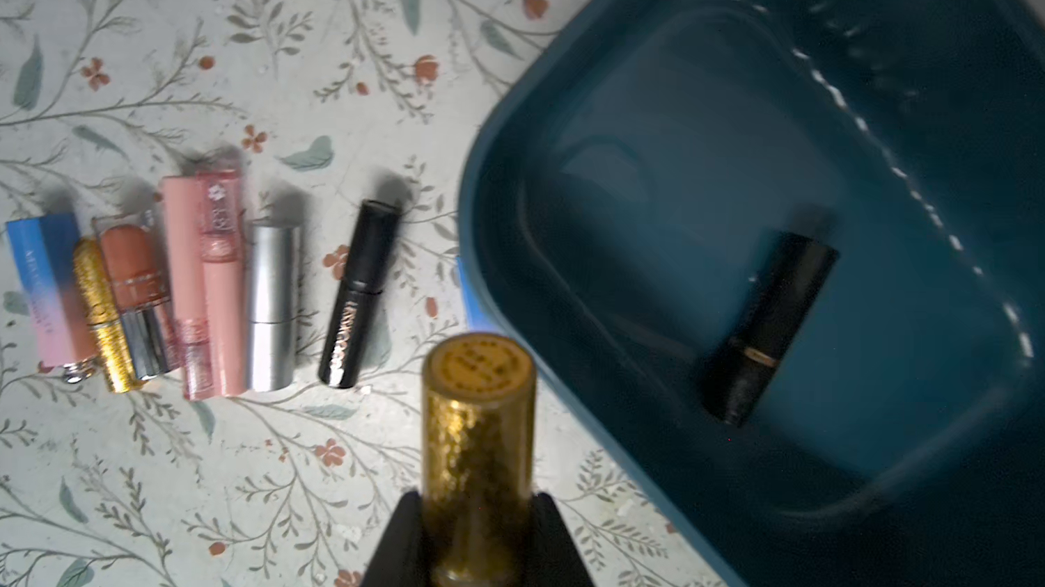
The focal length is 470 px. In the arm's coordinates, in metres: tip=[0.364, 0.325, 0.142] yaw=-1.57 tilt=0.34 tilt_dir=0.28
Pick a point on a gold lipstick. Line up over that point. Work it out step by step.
Gold lipstick: at (477, 380)
Spot straight below the gripper: (487, 522)
Offset right in the picture ≈ -0.001 m
Offset up in the picture ≈ 0.035 m
Picture right, in the arm's axes = (cos(yaw), sin(yaw)) = (cos(-1.57), sin(-1.57)) = (0.001, -1.000)
Picture up, in the arm's axes = (-sin(yaw), cos(yaw)) = (1.000, 0.001)
Move = offset right × picture right + offset up × picture up = -0.001 × (0.001, -1.000) + 0.035 × (1.000, 0.001) = (0.035, 0.001) m
New position = tip + move = (0.364, 0.325) + (0.035, 0.001) = (0.399, 0.326) m
Length of the move = √(0.035² + 0.001²) = 0.035 m
Lined up before the move (within 0.02 m)? 0.035 ≥ 0.02, so no
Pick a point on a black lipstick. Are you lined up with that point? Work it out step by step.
Black lipstick: at (375, 226)
Spot straight below the gripper: (487, 522)
Offset right in the picture ≈ -0.061 m
Offset up in the picture ≈ 0.047 m
Picture right, in the arm's axes = (cos(yaw), sin(yaw)) = (cos(-1.57), sin(-1.57)) = (0.001, -1.000)
Picture up, in the arm's axes = (-sin(yaw), cos(yaw)) = (1.000, 0.001)
Move = offset right × picture right + offset up × picture up = -0.061 × (0.001, -1.000) + 0.047 × (1.000, 0.001) = (0.047, 0.061) m
New position = tip + move = (0.364, 0.325) + (0.047, 0.061) = (0.411, 0.386) m
Length of the move = √(0.047² + 0.061²) = 0.077 m
Lined up (within 0.02 m)? 0.077 ≥ 0.02, so no
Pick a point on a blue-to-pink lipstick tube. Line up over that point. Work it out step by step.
Blue-to-pink lipstick tube: at (41, 238)
Spot straight below the gripper: (487, 522)
Offset right in the picture ≈ -0.222 m
Offset up in the picture ≈ 0.039 m
Picture right, in the arm's axes = (cos(yaw), sin(yaw)) = (cos(-1.57), sin(-1.57)) = (0.001, -1.000)
Picture up, in the arm's axes = (-sin(yaw), cos(yaw)) = (1.000, 0.001)
Move = offset right × picture right + offset up × picture up = -0.222 × (0.001, -1.000) + 0.039 × (1.000, 0.001) = (0.039, 0.222) m
New position = tip + move = (0.364, 0.325) + (0.039, 0.222) = (0.403, 0.547) m
Length of the move = √(0.039² + 0.222²) = 0.225 m
Lined up before the move (within 0.02 m)? 0.225 ≥ 0.02, so no
